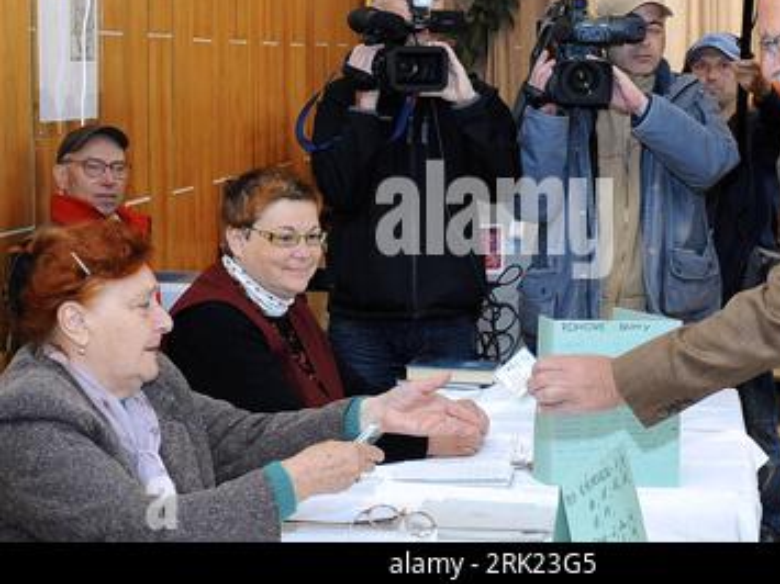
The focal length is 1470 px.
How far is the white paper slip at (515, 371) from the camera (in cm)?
307.6
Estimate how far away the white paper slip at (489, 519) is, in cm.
233.2
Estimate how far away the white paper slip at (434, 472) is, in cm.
265.4
